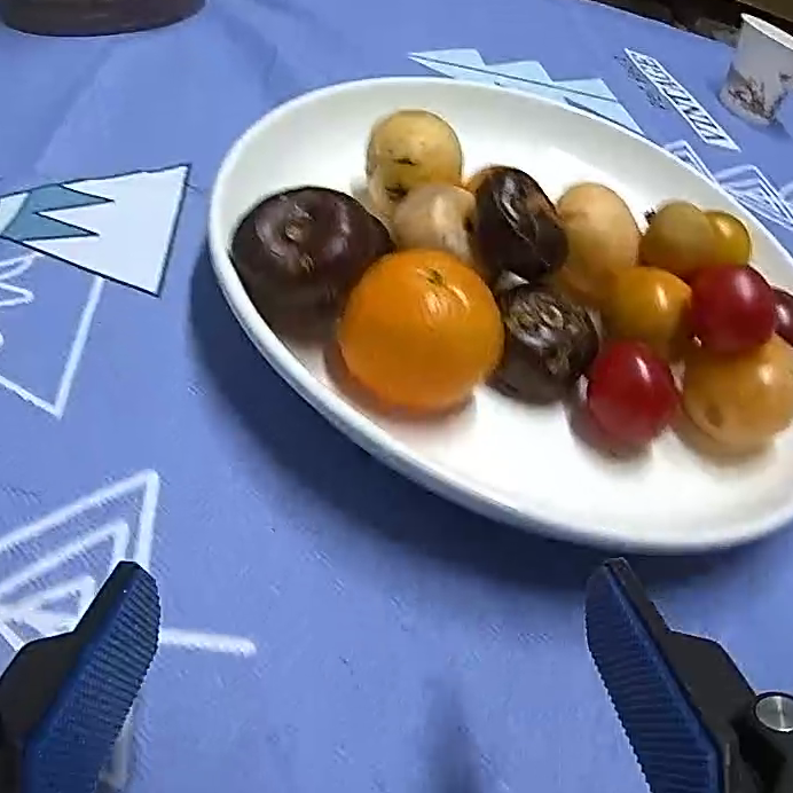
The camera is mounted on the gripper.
A curtain drawn sideways across the camera's view hides the paper cup sooner than the orange at (418,328). Was it drawn from the left or right?

Right

To crop the orange at (418,328) out of the photo while keeping the paper cup, which edge should you trim from: bottom or top?

Bottom

If the robot collected items in top-down order as shown in the photo, which of the paper cup or the orange at (418,328) would be collected later?

The orange

If tape were laid horizontally from the left edge of the picture, which would it reach only using more tape, the paper cup or the orange at (418,328)?

The paper cup

Which would a tape measure from the camera show a bigger reading for, the orange at (418,328) or the paper cup?

The paper cup

